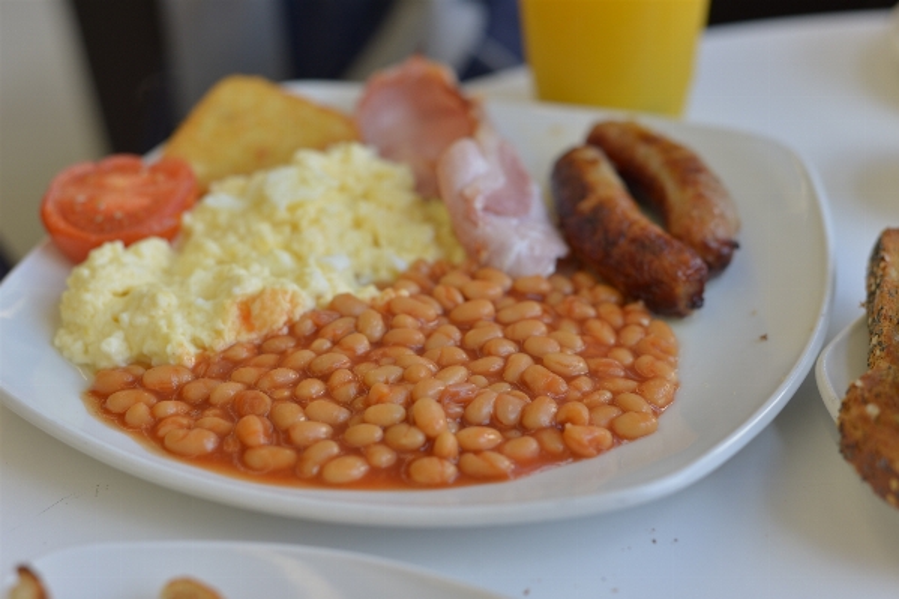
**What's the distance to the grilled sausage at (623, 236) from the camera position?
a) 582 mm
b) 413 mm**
b)

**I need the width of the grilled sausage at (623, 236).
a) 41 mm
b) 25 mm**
b)

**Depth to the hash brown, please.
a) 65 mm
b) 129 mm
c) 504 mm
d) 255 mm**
c)

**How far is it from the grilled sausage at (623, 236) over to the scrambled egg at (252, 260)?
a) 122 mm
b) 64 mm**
a)

